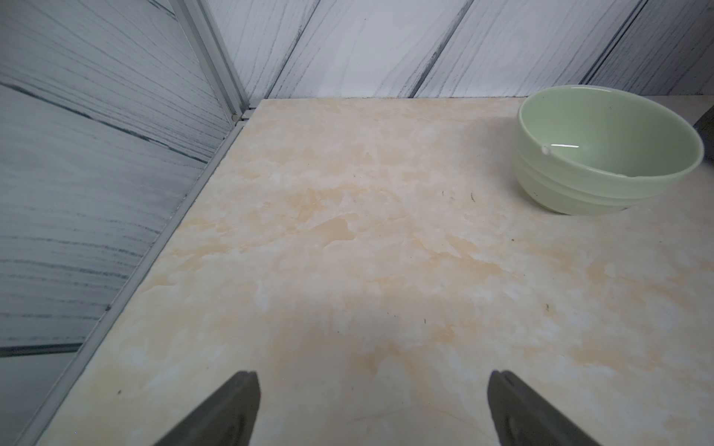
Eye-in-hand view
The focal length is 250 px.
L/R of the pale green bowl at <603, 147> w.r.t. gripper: right
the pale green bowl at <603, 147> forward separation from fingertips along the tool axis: 6.5 inches
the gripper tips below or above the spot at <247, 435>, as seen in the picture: above
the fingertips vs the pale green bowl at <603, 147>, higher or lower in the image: lower
